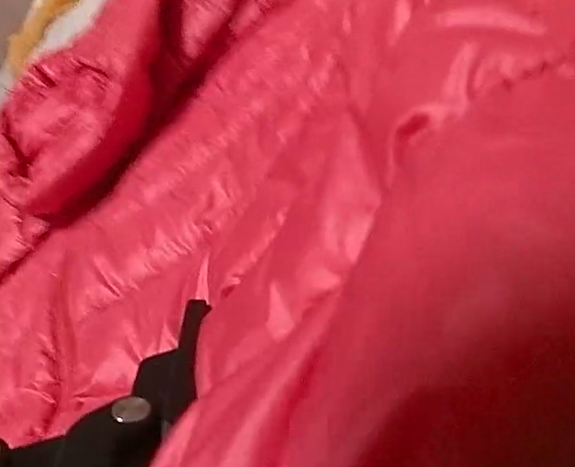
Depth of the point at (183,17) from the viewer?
10.3 inches
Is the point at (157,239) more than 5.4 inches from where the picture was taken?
yes
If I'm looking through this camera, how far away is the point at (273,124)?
8.1 inches
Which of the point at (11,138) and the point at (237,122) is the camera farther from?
the point at (11,138)
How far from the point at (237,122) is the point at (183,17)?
3.7 inches
